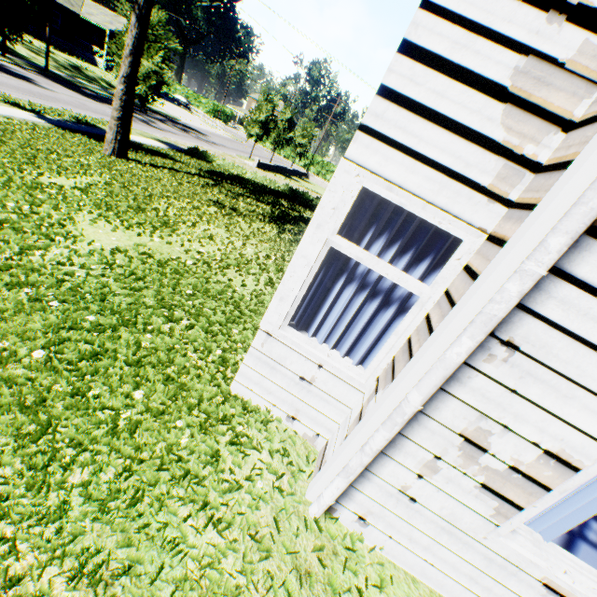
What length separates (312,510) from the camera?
2.48 meters

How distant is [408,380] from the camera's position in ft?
6.47

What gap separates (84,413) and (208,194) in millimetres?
10147

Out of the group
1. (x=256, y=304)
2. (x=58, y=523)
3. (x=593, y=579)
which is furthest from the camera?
(x=256, y=304)

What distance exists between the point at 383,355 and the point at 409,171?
1.49m

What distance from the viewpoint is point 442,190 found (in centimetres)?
206

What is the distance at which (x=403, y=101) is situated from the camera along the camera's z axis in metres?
1.96

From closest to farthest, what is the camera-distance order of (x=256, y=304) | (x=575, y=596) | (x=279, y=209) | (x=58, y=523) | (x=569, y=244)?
(x=569, y=244) < (x=58, y=523) < (x=575, y=596) < (x=256, y=304) < (x=279, y=209)

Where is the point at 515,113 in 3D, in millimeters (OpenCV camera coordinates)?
(1320, -1127, 1817)

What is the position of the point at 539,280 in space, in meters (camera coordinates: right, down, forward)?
(1.28, -0.10, 1.59)

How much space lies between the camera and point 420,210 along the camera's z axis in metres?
2.13

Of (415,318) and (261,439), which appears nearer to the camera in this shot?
(415,318)

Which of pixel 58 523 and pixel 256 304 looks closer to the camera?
pixel 58 523

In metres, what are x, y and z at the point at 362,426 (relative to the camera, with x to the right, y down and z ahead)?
(0.47, 0.95, 2.22)

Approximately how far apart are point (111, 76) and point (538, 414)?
49210mm

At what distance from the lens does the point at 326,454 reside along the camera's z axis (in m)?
2.79

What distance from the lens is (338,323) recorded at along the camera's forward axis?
296 centimetres

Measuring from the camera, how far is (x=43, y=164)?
7.77 metres

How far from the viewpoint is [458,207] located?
81.1 inches

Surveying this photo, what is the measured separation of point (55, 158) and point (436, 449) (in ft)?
38.7

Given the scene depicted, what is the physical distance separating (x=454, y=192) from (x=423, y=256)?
603mm

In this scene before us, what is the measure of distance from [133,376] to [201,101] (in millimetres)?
77133
